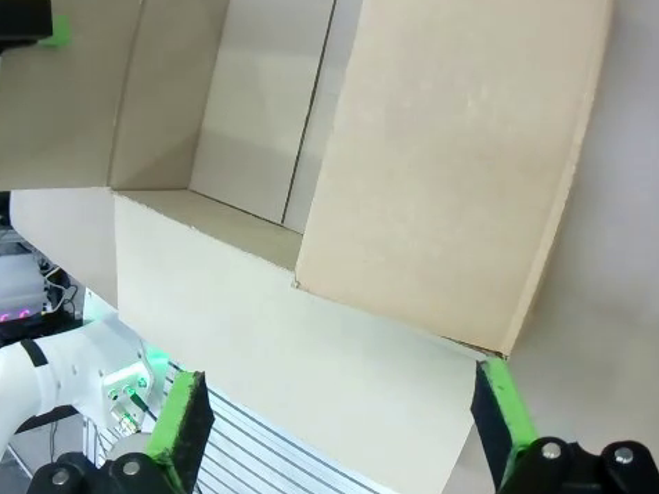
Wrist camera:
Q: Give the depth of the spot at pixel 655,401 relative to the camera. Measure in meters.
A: 0.298
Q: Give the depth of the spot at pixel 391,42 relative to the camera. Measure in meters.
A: 0.231
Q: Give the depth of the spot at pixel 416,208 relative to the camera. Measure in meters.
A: 0.246
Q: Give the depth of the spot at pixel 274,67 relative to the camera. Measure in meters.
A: 0.428
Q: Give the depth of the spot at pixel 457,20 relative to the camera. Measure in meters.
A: 0.221
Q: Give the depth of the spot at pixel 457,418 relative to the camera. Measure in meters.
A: 0.285
